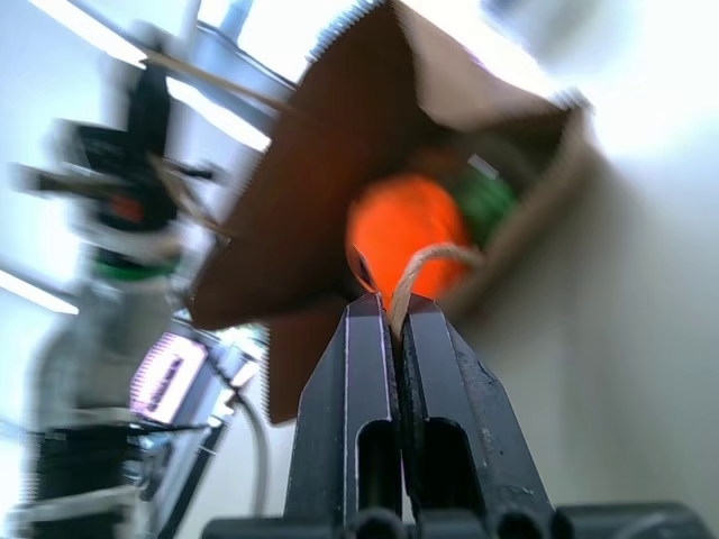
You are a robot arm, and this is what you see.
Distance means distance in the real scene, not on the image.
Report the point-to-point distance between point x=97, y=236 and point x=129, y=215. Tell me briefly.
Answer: They're about 2.2 cm apart.
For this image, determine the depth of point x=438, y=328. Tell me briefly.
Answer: Maybe 7.7 cm.
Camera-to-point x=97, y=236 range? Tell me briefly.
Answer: Roughly 24.4 cm.
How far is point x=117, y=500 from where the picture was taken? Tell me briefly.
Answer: 27.9 cm from the camera.
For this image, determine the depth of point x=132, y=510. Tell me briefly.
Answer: I'd say 28.5 cm.
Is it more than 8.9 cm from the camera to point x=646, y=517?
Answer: No.
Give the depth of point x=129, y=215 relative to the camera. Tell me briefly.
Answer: I'd estimate 24.2 cm.
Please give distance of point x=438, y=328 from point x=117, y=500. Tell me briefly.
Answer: I'd say 29.5 cm.
